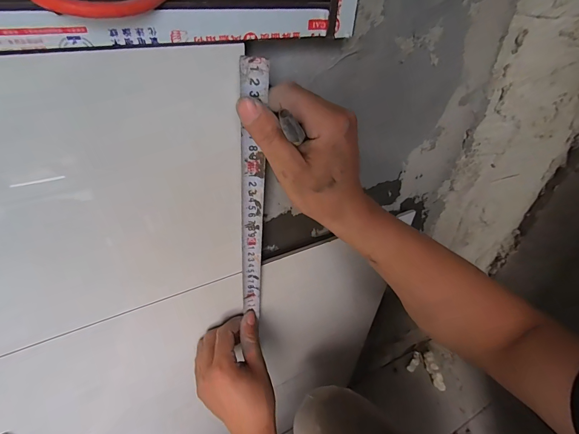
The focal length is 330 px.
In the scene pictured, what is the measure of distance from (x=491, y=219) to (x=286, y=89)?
2.449ft

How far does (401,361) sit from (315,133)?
107.7cm

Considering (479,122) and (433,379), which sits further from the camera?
(433,379)

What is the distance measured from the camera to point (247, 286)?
0.435m

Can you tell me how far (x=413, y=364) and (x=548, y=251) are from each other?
0.539m

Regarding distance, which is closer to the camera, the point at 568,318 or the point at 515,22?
the point at 515,22

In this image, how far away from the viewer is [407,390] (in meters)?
1.086

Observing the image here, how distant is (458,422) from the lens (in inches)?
40.38

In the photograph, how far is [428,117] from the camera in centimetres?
45.9

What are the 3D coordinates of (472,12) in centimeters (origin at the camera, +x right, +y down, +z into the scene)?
(21.6, -24.0, 39.1)

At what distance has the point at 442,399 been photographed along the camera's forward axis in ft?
3.479

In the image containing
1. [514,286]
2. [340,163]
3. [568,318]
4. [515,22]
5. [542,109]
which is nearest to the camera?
[340,163]

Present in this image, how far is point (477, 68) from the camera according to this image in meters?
0.460

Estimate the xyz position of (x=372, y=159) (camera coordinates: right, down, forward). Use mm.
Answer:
(117, -81, 468)

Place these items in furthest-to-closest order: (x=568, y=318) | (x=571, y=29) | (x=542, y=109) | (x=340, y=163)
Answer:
1. (x=568, y=318)
2. (x=542, y=109)
3. (x=571, y=29)
4. (x=340, y=163)

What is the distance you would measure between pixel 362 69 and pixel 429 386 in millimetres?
1084

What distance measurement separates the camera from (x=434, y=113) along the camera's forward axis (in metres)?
0.464

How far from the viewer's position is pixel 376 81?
1.223ft

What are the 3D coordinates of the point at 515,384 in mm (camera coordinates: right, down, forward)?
(232, 173, 342)

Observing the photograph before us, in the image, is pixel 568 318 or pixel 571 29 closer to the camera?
pixel 571 29

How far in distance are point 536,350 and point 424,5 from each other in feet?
1.210

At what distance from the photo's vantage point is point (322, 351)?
0.814m

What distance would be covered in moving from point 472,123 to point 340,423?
0.508 meters
